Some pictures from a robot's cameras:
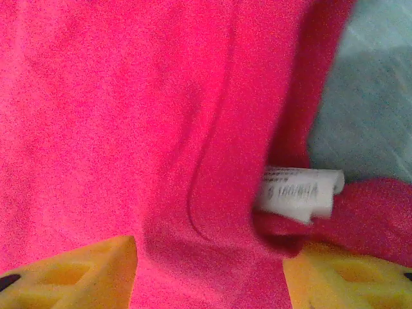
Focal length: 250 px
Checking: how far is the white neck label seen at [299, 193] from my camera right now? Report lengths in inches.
2.7 inches.

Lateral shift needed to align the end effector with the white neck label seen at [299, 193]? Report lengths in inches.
Right: 1.0 inches.

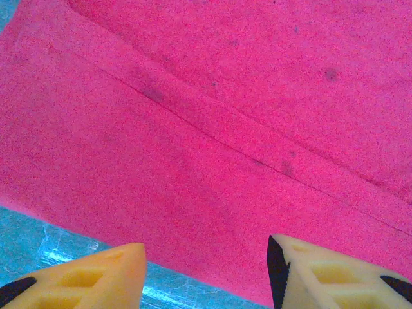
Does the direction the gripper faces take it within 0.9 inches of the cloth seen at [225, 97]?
No.

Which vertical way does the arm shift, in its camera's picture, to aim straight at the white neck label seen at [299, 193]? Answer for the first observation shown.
Up.

